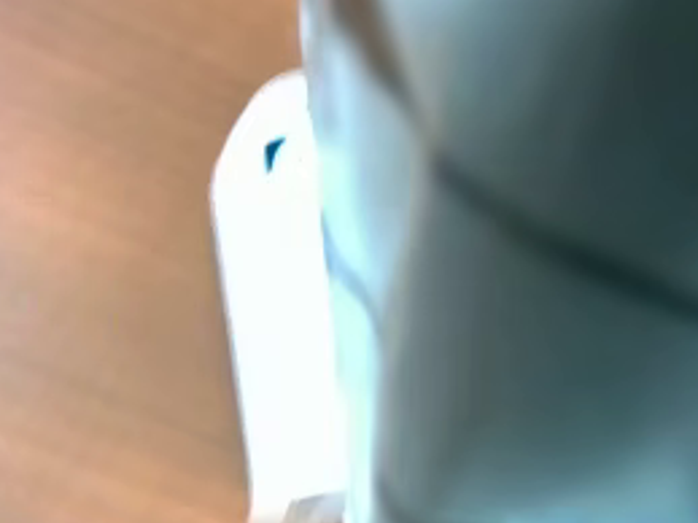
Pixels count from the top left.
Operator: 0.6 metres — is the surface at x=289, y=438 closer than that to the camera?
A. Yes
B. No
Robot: A
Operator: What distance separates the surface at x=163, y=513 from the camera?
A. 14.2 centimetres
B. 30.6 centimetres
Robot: B
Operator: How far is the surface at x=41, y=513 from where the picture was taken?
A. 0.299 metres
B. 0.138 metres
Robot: A
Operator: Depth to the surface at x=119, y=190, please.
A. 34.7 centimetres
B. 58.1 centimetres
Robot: A
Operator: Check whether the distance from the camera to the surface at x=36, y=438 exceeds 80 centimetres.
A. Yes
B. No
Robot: B
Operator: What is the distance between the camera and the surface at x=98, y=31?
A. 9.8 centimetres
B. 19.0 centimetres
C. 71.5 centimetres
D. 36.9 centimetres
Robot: D
